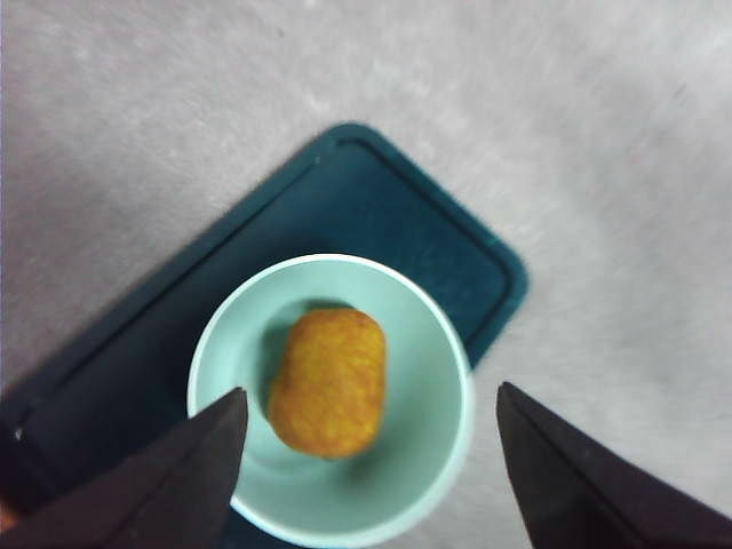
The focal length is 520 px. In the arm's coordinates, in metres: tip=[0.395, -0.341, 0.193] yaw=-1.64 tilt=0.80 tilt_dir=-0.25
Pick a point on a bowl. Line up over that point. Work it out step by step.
Bowl: pixel (359, 500)
Spot straight below the gripper: (328, 452)
Offset right in the picture ≈ 0.015 m
Offset up in the picture ≈ -0.020 m
Picture right, in the arm's axes = (cos(yaw), sin(yaw)) = (cos(-1.64), sin(-1.64)) = (-0.069, -0.998)
Picture up, in the arm's axes = (-sin(yaw), cos(yaw)) = (0.998, -0.069)
Move = offset right × picture right + offset up × picture up = 0.015 × (-0.069, -0.998) + (-0.020) × (0.998, -0.069) = (-0.021, -0.014) m
Goal = tip + move = (0.395, -0.341) + (-0.021, -0.014) = (0.374, -0.355) m
Length of the move = √((-0.021)² + (-0.014)²) = 0.025 m
Lined up before the move (within 0.02 m)? 0.025 ≥ 0.02, so no
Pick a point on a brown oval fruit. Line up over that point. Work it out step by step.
Brown oval fruit: pixel (326, 395)
Spot straight below the gripper: (328, 452)
Offset right in the picture ≈ -0.003 m
Offset up in the picture ≈ 0.024 m
Picture right, in the arm's axes = (cos(yaw), sin(yaw)) = (cos(-1.64), sin(-1.64)) = (-0.069, -0.998)
Picture up, in the arm's axes = (-sin(yaw), cos(yaw)) = (0.998, -0.069)
Move = offset right × picture right + offset up × picture up = -0.003 × (-0.069, -0.998) + 0.024 × (0.998, -0.069) = (0.024, 0.001) m
Goal = tip + move = (0.395, -0.341) + (0.024, 0.001) = (0.419, -0.340) m
Length of the move = √(0.024² + 0.001²) = 0.024 m
Lined up before the move (within 0.02 m)? 0.024 ≥ 0.02, so no
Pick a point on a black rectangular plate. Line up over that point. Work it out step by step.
Black rectangular plate: pixel (349, 195)
Spot straight below the gripper: (328, 452)
Offset right in the picture ≈ 0.010 m
Offset up in the picture ≈ 0.155 m
Picture right, in the arm's axes = (cos(yaw), sin(yaw)) = (cos(-1.64), sin(-1.64)) = (-0.069, -0.998)
Picture up, in the arm's axes = (-sin(yaw), cos(yaw)) = (0.998, -0.069)
Move = offset right × picture right + offset up × picture up = 0.010 × (-0.069, -0.998) + 0.155 × (0.998, -0.069) = (0.154, -0.021) m
Goal = tip + move = (0.395, -0.341) + (0.154, -0.021) = (0.549, -0.362) m
Length of the move = √(0.154² + (-0.021)²) = 0.155 m
Lined up before the move (within 0.02 m)? 0.155 ≥ 0.02, so no
